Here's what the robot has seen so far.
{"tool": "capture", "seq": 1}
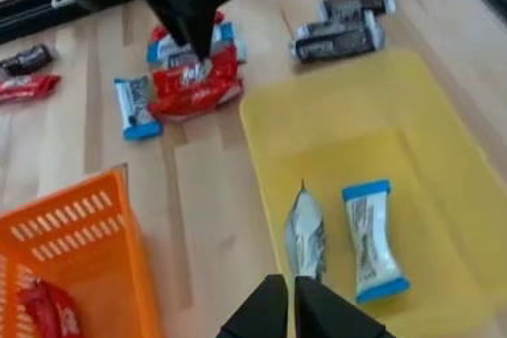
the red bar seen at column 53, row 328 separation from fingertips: 22 centimeters
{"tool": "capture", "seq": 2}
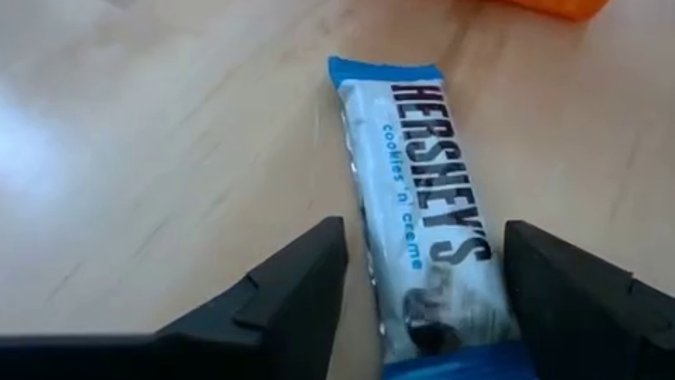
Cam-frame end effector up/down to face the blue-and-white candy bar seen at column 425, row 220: Up
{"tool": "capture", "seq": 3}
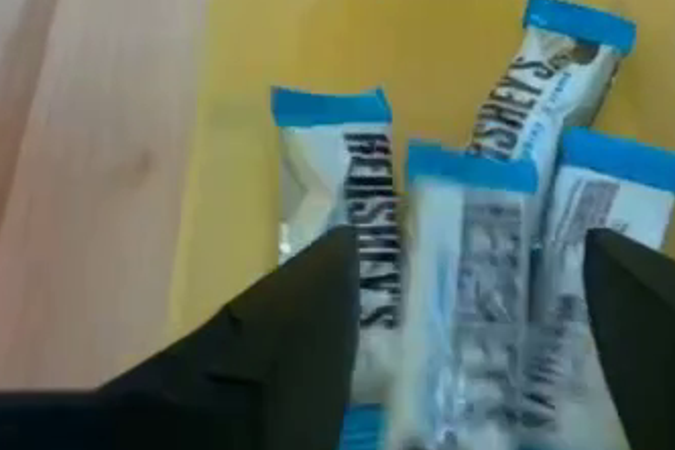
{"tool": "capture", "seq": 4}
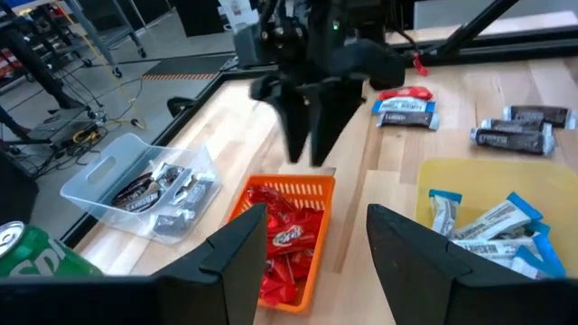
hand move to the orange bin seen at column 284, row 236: Left: 2 centimeters; down: 12 centimeters; forward: 16 centimeters
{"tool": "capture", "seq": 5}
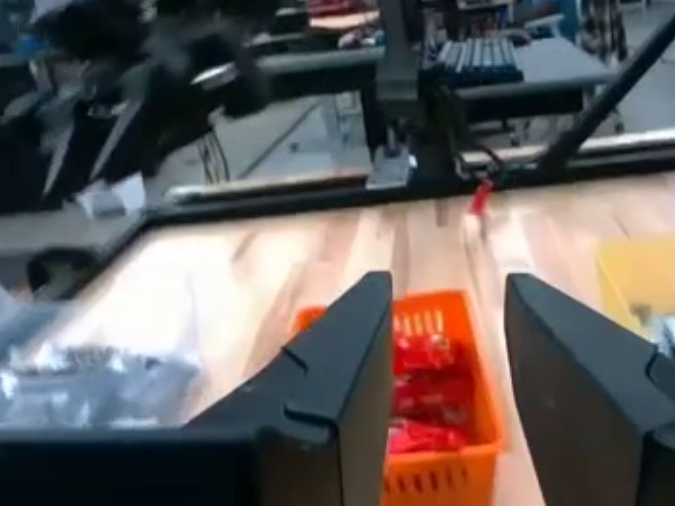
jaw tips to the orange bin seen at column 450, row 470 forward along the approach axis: 12 centimeters
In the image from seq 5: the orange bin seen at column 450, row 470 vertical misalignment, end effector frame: Down: 15 centimeters
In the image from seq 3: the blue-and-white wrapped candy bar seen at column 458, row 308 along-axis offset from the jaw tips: 4 centimeters
